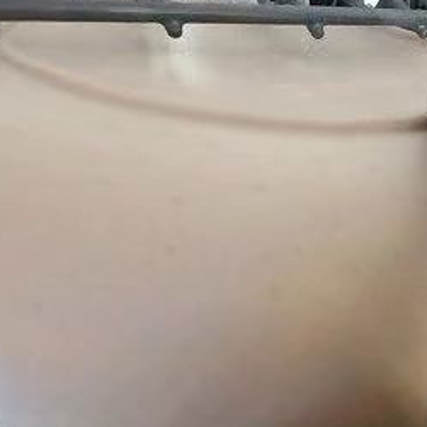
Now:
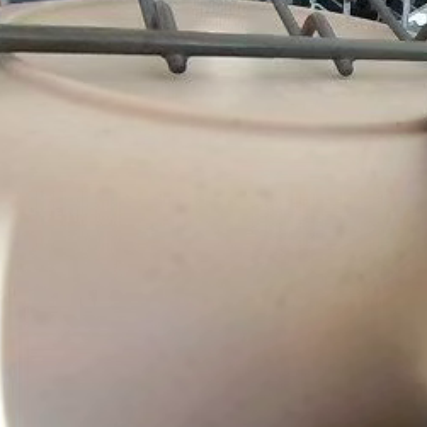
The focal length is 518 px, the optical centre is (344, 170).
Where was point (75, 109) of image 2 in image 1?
[92, 65]
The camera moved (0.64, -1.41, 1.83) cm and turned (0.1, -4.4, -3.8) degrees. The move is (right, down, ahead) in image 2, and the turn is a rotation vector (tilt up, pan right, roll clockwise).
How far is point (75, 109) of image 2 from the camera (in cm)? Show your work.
Same point in image 1: (92, 65)
Lens distortion: small
Without the rotation = (92, 65) rotated by (-0.1, 4.4, 3.8) degrees = (147, 55)
Parallax in x = 147 - 75 = 72 px
Pixels from centre = 147 - 344 = -197 px
Depth = (focal length * move right - pixels from centre * move ahead) / parallax = (518 * 0.64 - (-197) * 1.83) / 72 = (331.52 - (-360.51)) / 72 = 692.03 / 72 = 9.6 cm
